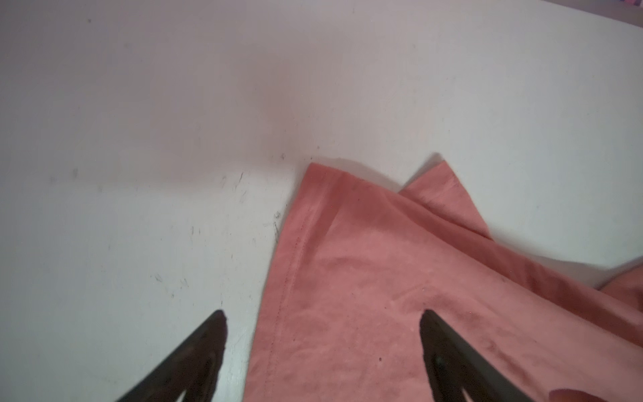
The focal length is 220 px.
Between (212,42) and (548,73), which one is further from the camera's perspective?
(548,73)

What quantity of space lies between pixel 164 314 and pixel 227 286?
46 mm

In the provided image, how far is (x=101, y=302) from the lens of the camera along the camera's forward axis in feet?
0.502

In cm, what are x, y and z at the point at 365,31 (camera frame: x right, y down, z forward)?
(3.3, -12.1, 17.5)

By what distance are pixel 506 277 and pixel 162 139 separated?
285mm

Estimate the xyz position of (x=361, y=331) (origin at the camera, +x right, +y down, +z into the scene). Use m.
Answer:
(0.030, 0.097, 0.175)

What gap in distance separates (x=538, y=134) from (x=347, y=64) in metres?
0.175

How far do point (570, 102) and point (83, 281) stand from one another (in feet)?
1.331

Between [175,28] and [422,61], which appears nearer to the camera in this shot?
[175,28]

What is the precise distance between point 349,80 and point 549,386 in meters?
0.299

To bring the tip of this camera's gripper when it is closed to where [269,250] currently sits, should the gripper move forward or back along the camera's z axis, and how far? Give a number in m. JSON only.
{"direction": "forward", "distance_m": 0.073}

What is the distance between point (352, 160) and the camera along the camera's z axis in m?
0.174

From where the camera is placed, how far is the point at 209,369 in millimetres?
82

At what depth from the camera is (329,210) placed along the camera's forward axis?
172 mm

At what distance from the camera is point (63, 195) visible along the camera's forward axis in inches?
5.91

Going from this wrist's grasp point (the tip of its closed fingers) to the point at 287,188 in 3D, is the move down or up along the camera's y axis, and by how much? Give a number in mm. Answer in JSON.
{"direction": "up", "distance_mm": 57}

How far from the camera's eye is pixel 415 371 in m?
0.181

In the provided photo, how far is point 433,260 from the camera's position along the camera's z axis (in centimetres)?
18.2

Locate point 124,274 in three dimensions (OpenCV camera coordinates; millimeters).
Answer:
(-137, 49, 155)

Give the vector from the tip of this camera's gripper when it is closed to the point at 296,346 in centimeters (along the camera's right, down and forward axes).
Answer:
(-2.0, 5.4, 7.5)

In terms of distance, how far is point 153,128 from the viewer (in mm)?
157

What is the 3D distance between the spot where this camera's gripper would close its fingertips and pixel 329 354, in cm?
9.9

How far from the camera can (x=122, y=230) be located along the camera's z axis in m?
0.154
